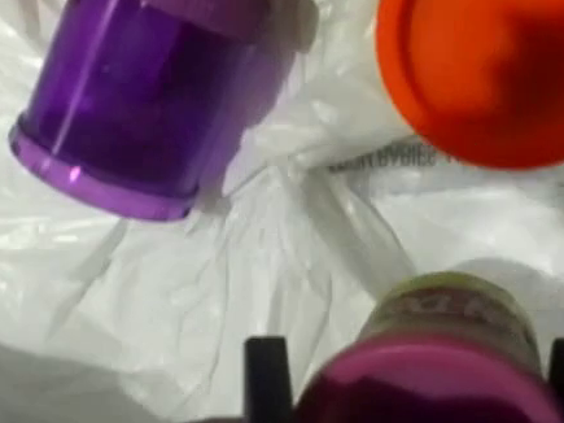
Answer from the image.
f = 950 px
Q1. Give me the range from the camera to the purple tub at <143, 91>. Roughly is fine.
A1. Roughly 0.21m from the viewpoint.

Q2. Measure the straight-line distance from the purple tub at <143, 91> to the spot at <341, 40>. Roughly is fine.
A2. Somewhere around 0.05m.

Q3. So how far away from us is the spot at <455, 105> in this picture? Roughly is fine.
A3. Around 0.19m.

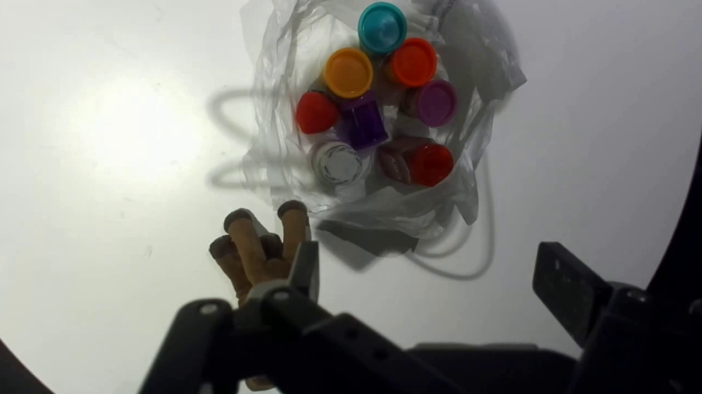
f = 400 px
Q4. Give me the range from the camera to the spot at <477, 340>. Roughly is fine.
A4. Roughly 0.60m from the viewpoint.

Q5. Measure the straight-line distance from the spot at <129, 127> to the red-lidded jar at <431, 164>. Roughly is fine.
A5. Somewhere around 0.31m.

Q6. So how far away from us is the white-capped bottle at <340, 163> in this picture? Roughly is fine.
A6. Around 0.40m.

